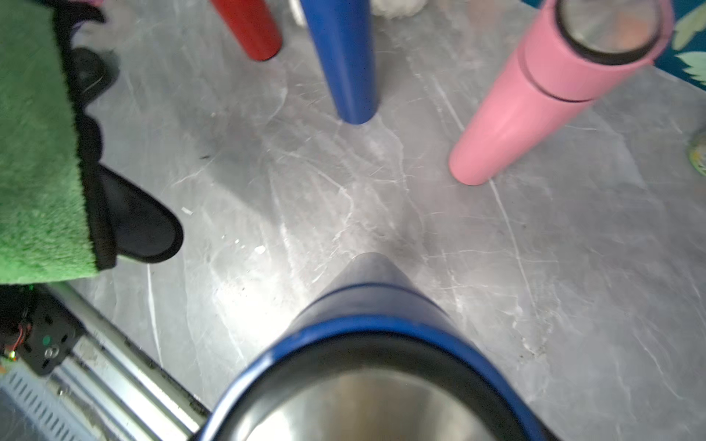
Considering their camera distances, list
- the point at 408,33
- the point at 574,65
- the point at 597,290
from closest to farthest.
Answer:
the point at 574,65 → the point at 597,290 → the point at 408,33

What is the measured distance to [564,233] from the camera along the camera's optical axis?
1.070 feet

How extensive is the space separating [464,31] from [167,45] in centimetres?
48.7

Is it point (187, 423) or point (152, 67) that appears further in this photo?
point (152, 67)

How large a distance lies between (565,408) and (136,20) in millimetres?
835

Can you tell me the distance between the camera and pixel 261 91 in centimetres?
38.8

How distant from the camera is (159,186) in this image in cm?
37.3

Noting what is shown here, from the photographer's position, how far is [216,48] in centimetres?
40.6

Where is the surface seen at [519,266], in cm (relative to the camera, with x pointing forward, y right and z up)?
(32.3, 20.2, -6.4)

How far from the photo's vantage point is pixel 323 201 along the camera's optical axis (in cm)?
35.3

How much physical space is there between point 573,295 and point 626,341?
2.99 inches

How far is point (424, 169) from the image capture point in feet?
1.154

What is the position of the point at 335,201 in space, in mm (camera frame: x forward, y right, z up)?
(352, -41, 17)

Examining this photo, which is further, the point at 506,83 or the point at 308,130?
the point at 308,130

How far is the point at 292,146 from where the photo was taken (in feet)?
1.213

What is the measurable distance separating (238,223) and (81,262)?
22.0cm

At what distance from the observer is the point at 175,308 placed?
0.343m

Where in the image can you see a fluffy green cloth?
(38,152)
